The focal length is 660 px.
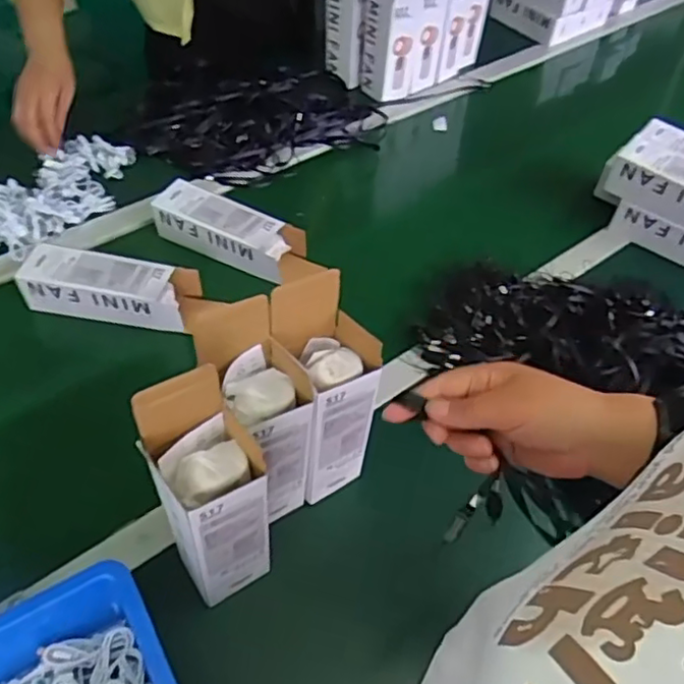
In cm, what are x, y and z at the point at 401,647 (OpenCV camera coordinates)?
(5.6, 28.5, 61.3)

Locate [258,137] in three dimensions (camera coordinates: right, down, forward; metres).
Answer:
(-0.135, -0.327, 1.052)

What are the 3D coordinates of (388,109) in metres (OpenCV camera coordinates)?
(0.083, -0.416, 1.174)

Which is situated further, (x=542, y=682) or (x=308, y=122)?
(x=308, y=122)

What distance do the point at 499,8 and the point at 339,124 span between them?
1.900ft

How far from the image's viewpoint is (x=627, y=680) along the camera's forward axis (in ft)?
0.63

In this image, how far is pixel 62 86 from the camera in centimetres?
97.5

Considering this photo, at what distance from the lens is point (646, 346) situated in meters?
0.75

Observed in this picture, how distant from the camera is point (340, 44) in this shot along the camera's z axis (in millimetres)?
1177

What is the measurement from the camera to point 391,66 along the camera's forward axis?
1152 mm

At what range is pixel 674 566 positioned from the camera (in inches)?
8.67

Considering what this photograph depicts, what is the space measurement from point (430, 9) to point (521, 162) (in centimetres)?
34.3

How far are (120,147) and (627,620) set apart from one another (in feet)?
3.37

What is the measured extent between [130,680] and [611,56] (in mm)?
1610

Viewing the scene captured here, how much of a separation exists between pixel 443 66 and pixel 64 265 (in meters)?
0.82

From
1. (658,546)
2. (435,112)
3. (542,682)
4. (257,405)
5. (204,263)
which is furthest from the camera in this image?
(435,112)

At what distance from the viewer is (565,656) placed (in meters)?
0.20

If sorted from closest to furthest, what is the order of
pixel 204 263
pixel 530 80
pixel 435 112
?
pixel 204 263, pixel 435 112, pixel 530 80

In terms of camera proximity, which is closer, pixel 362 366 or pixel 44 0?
pixel 362 366

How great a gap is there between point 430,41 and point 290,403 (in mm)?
875

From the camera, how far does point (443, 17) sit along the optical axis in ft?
3.77

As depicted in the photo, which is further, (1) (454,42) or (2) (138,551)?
(1) (454,42)

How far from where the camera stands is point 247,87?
1101mm
